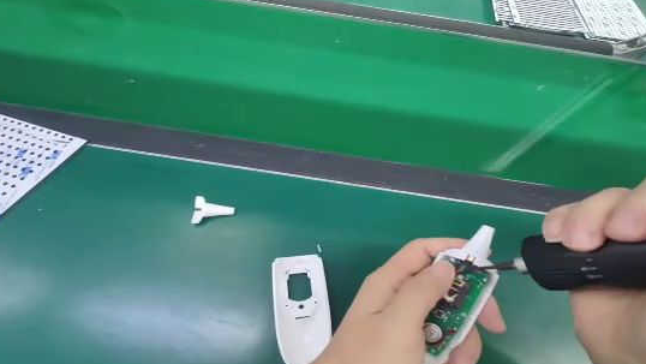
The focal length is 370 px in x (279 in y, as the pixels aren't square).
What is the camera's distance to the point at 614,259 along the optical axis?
153mm

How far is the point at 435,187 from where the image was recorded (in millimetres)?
343

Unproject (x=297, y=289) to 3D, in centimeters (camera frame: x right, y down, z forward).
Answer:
(-1.8, 10.4, 29.7)

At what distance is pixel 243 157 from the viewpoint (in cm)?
34.9

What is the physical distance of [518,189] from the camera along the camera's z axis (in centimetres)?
35.7

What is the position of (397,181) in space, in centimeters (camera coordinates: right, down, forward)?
(7.0, -0.2, 34.3)

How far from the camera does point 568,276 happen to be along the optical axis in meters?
0.167

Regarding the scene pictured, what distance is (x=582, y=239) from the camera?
0.506 feet

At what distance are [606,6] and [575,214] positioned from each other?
679 millimetres

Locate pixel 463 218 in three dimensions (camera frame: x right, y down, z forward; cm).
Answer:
(12.8, 4.2, 33.8)

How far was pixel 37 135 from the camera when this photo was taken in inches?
13.86

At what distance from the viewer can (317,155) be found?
0.353 meters

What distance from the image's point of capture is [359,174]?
0.344 m
